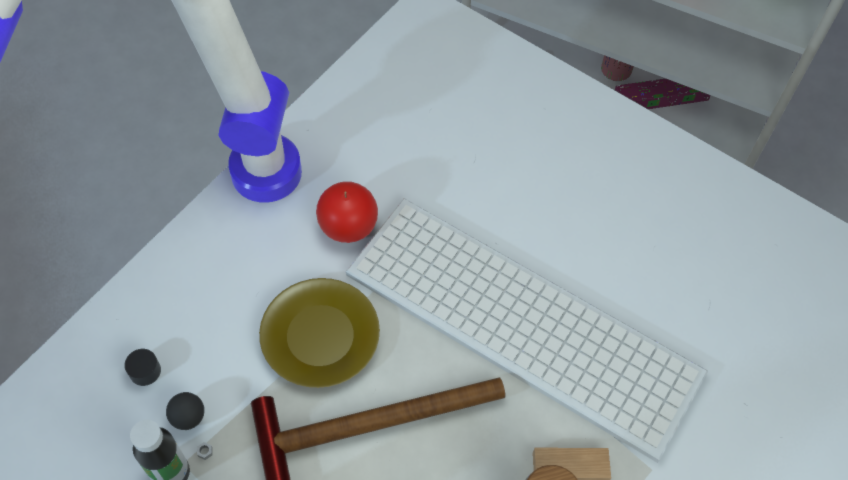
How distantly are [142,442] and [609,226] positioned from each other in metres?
0.638

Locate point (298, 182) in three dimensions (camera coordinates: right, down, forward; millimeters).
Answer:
(-164, -75, 1310)

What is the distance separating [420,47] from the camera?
1438 millimetres

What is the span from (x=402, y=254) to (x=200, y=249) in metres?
0.256

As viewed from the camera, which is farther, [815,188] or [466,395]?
[815,188]

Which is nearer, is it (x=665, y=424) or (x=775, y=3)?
(x=665, y=424)

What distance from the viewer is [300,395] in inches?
46.07

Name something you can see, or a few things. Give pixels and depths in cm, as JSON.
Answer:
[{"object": "block", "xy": [576, 461], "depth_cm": 111.8}, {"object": "ball", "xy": [185, 411], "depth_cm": 111.5}]

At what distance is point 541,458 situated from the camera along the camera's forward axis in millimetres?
1119

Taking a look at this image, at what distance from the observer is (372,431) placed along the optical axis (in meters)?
1.141

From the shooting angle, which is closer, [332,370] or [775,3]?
[332,370]

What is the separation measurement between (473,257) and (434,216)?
0.077 meters

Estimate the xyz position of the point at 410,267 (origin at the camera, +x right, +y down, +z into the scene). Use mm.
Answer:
(-17, 34, 1243)

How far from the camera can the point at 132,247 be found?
7.631 ft

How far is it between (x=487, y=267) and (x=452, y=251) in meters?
0.049

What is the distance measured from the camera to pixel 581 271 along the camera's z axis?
4.138 feet

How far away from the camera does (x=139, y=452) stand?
1.021m

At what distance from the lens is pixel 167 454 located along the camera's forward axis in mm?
1034
